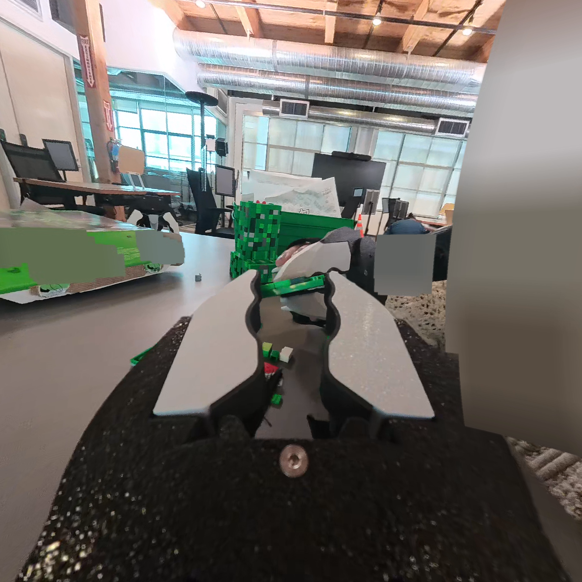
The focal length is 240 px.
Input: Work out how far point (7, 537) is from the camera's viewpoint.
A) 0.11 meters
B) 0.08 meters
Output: A) 0.11 meters
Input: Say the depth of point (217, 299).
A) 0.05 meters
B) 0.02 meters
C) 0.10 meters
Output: C) 0.10 meters
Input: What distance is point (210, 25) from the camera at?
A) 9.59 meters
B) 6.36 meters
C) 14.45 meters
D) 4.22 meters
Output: D) 4.22 meters
